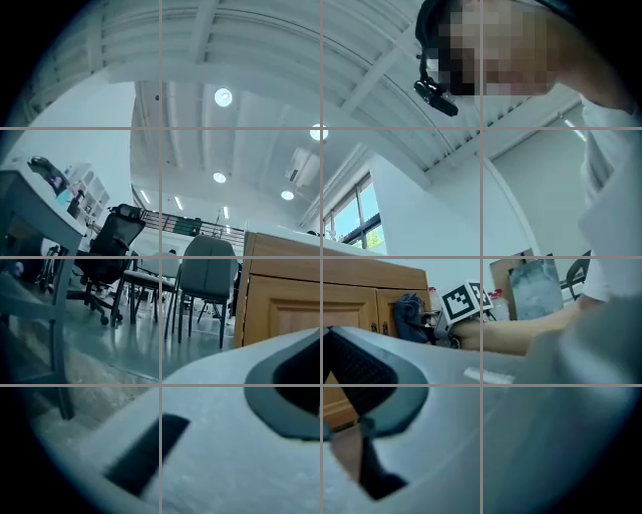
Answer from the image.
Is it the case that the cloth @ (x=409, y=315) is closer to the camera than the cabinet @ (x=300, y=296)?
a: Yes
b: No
b

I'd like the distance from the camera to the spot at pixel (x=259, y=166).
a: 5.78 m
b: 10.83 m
a

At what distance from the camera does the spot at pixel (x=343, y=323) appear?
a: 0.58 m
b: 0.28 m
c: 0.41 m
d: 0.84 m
b

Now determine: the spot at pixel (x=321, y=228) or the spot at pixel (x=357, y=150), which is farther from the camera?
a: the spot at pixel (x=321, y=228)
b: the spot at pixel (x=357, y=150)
a

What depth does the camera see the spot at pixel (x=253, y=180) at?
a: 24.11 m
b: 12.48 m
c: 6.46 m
c

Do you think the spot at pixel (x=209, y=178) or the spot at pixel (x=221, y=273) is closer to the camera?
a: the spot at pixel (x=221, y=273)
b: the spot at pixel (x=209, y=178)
a

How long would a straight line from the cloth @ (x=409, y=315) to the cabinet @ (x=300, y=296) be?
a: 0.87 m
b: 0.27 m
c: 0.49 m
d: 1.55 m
b

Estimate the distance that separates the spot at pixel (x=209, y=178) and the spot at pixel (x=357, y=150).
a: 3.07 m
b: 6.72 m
b

